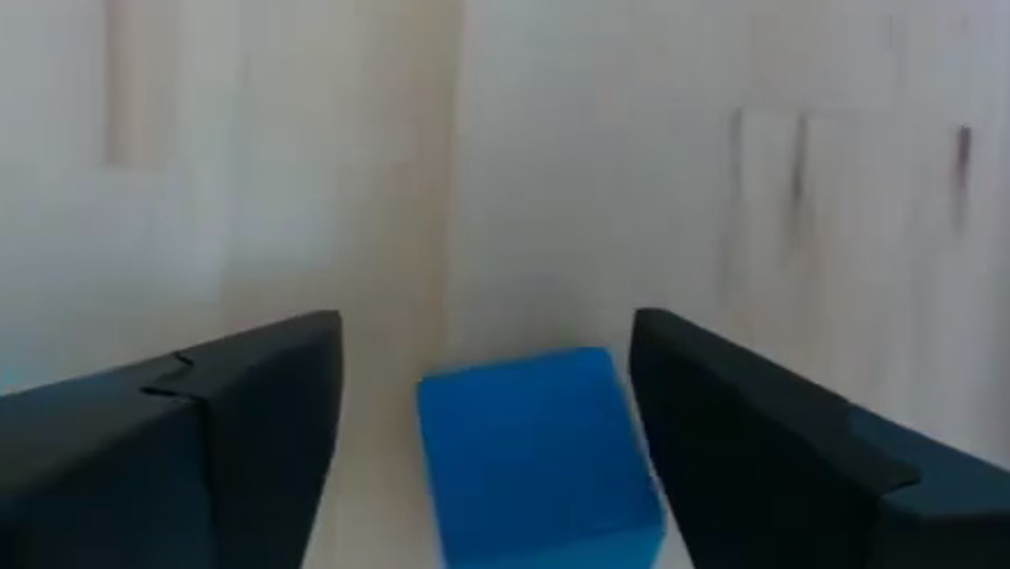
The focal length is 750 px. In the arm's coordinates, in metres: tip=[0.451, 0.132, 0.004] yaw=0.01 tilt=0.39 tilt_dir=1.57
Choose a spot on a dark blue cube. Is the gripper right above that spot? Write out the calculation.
Dark blue cube: at (537, 475)
Where the gripper would land: (481, 340)
Gap right in the picture: about 0.007 m
Gap up in the picture: about -0.017 m
Picture right, in the arm's axes = (cos(yaw), sin(yaw)) = (cos(0.01), sin(0.01)) = (1.000, 0.010)
Picture up, in the arm's axes = (-sin(yaw), cos(yaw)) = (-0.010, 1.000)
Move = gap right * picture right + gap up * picture up = 0.007 * (1.000, 0.010) + (-0.017) * (-0.010, 1.000) = (0.007, -0.017) m
Goal = tip + move = (0.451, 0.132) + (0.007, -0.017) = (0.458, 0.115) m
Distance to move = sqrt(0.007^2 + (-0.017)^2) = 0.018 m
Lined up (within 0.02 m)? 0.018 < 0.02, so yes
